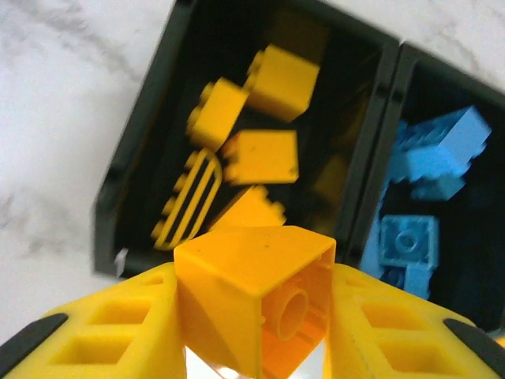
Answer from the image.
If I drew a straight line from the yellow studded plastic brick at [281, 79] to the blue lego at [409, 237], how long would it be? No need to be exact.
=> 5 inches or so.
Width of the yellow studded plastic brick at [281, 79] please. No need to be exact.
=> About 2 inches across.
